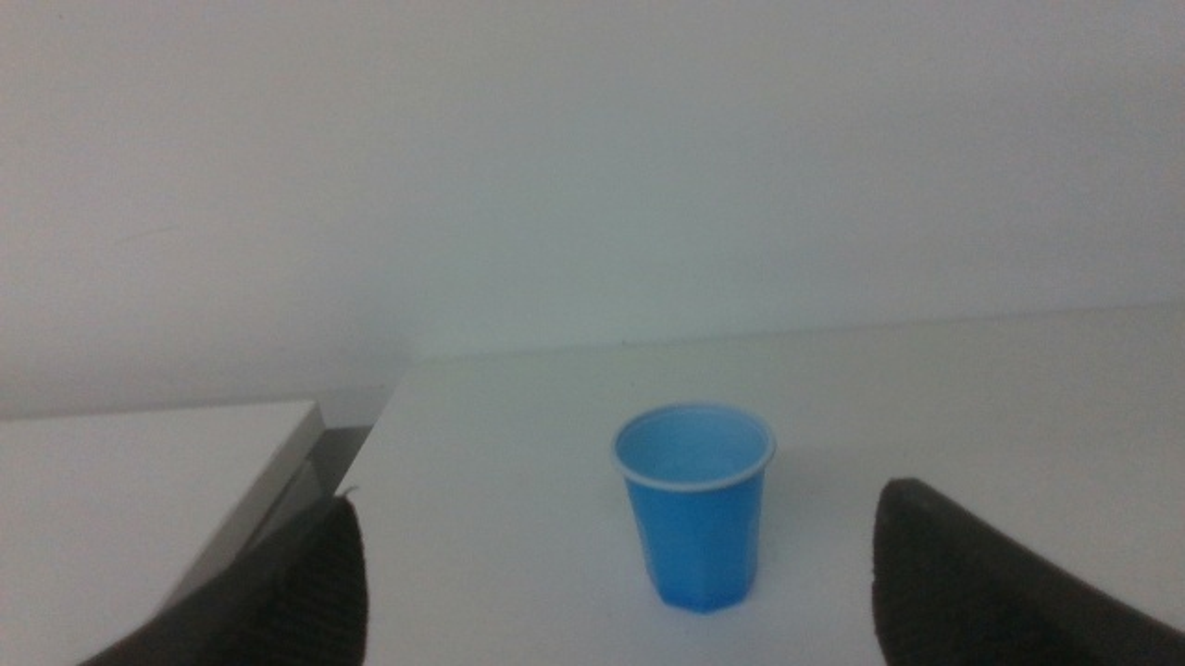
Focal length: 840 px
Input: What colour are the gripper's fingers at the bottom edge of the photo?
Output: The gripper's fingers are black.
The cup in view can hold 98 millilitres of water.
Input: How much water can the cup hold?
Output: The cup can hold 98 millilitres of water.
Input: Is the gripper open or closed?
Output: It is open.
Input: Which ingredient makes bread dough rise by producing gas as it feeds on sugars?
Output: Yeast makes bread dough rise.
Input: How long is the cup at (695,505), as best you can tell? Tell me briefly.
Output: Around 91 millimeters long.
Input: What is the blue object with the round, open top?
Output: It is a cup.
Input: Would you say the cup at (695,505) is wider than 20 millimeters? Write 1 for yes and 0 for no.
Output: 1
